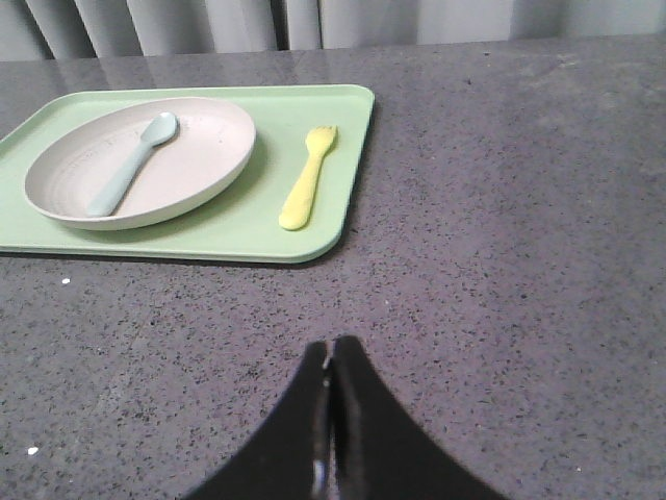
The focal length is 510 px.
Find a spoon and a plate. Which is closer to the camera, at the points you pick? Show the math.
Spoon: pixel (162, 127), depth: about 50.9 cm
Plate: pixel (188, 171), depth: about 46.1 cm
Depths: 46.1 < 50.9
Closer: plate
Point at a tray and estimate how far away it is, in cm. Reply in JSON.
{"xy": [232, 228], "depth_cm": 39.5}
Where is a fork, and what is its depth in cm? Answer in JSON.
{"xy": [297, 207], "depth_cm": 39.6}
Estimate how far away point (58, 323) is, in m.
0.343
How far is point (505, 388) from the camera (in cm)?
26.9
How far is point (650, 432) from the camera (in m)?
0.243
